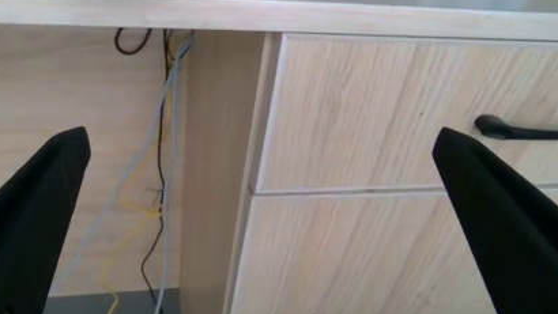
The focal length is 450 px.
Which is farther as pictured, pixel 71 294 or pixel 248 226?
pixel 71 294

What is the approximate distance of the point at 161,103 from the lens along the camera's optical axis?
78.2 cm

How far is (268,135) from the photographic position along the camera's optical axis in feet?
1.05

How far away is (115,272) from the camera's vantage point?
1.02 metres

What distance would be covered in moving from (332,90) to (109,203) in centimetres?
72.3

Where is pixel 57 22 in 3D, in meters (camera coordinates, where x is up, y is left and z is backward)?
(0.074, 0.122, -0.232)

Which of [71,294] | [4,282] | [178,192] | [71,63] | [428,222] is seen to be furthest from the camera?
[71,294]

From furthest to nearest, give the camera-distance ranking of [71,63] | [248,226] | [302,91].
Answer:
[71,63]
[248,226]
[302,91]

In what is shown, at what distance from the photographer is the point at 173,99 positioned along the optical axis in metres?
0.75

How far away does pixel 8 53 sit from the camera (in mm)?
674

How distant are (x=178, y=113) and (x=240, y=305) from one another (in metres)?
0.42

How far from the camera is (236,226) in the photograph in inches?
15.31

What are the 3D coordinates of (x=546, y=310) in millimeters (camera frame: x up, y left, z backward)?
(-29, -49, -89)

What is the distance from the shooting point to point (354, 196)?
0.39m

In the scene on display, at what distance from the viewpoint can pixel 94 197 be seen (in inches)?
34.87

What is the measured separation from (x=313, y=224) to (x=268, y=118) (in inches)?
4.92

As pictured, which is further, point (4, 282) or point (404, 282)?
point (404, 282)

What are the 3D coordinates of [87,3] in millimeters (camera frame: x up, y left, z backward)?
(84, 104, -231)

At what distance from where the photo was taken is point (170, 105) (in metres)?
0.76

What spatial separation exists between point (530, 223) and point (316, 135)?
0.23m

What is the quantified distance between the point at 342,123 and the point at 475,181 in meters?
0.21

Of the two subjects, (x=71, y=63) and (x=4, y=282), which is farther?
(x=71, y=63)

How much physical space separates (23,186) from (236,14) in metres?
0.19
